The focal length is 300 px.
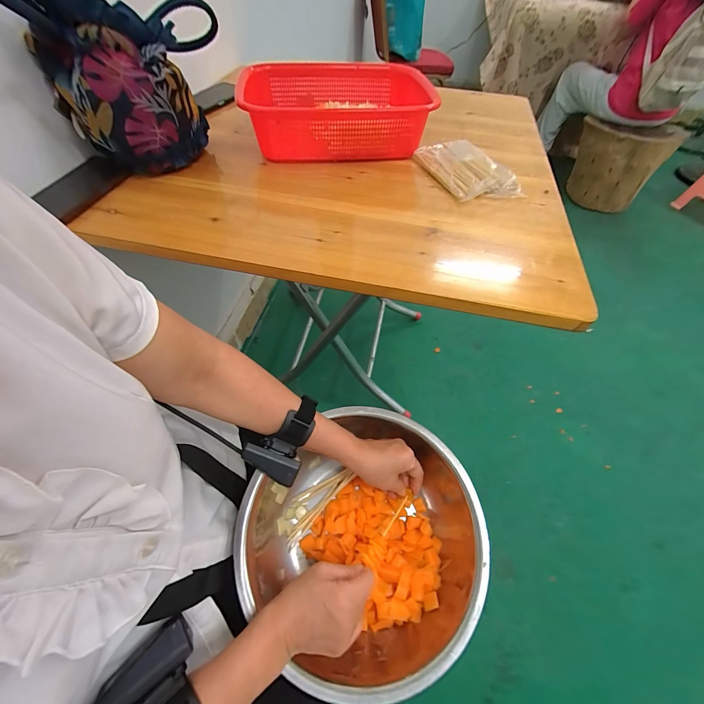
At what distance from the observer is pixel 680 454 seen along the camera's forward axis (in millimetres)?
1005

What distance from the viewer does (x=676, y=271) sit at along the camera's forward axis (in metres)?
1.478

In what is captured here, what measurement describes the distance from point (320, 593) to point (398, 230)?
1.459ft

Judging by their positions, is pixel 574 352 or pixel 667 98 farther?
pixel 667 98

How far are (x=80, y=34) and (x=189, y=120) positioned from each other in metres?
0.133

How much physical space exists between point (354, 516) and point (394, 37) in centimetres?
242.9

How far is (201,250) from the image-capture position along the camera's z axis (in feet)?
1.285

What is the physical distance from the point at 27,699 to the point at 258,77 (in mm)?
831

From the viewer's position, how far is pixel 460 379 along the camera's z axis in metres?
1.112

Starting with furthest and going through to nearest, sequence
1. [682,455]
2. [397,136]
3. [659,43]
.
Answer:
[659,43]
[682,455]
[397,136]

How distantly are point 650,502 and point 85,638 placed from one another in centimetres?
134.0

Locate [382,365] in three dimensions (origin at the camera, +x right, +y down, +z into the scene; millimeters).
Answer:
(118, 53, 1182)

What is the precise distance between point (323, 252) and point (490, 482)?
35.95 inches

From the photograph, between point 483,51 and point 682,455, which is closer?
point 682,455

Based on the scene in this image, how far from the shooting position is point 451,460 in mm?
389

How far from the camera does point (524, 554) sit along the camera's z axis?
0.839 meters

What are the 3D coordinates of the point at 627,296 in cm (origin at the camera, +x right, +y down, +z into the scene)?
(131.9, -26.8, 144.5)

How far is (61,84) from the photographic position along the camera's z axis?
1.329 ft

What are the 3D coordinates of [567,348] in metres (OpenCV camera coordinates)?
(0.875, -0.013, 1.224)

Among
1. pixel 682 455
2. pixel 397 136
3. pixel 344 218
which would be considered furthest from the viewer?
pixel 682 455

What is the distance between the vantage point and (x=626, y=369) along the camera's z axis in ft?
3.828

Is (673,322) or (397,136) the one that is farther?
(673,322)

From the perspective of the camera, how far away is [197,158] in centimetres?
51.6
